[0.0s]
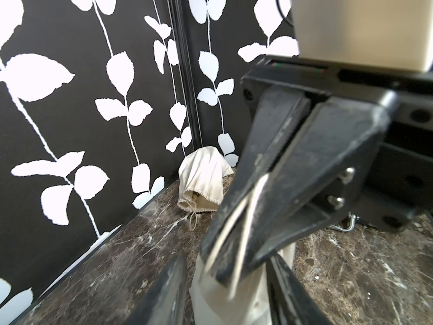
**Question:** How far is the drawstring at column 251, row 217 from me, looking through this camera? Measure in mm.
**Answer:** 67 mm.

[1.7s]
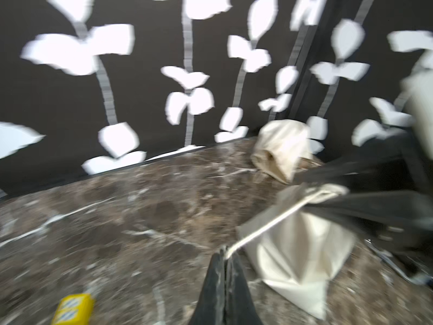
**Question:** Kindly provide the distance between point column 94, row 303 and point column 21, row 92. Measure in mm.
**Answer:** 359 mm.

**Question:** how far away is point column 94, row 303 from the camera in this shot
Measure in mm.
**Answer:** 283 mm.

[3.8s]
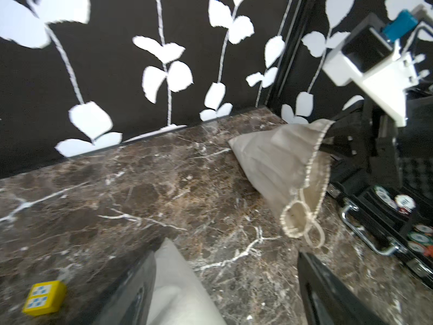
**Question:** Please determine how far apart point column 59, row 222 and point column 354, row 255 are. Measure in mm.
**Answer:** 582 mm.

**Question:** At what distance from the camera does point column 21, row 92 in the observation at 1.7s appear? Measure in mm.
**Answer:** 339 mm.

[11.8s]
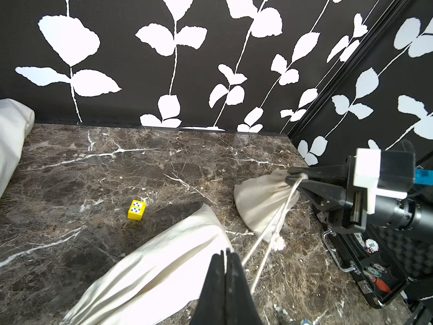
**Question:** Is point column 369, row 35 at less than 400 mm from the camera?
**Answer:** No.

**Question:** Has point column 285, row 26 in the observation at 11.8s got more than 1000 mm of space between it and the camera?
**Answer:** No.

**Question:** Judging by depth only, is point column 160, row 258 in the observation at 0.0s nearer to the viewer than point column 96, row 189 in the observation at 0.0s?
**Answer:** Yes.

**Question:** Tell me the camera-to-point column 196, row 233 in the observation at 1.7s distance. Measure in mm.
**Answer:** 384 mm.

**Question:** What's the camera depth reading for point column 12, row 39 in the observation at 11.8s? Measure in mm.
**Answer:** 375 mm.

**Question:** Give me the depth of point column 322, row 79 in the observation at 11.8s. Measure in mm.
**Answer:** 749 mm.

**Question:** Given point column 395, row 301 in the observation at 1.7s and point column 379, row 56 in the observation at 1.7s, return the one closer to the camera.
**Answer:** Point column 395, row 301 in the observation at 1.7s.

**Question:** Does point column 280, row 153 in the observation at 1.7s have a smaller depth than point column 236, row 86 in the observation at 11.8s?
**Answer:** Yes.

